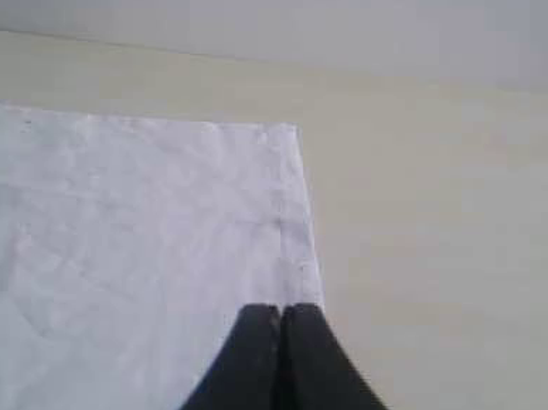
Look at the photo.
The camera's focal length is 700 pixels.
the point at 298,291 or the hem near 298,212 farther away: the hem near 298,212
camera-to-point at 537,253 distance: 457 millimetres
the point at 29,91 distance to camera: 557 millimetres
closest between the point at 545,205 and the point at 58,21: the point at 545,205
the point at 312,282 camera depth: 408 millimetres
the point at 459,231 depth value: 467 millimetres
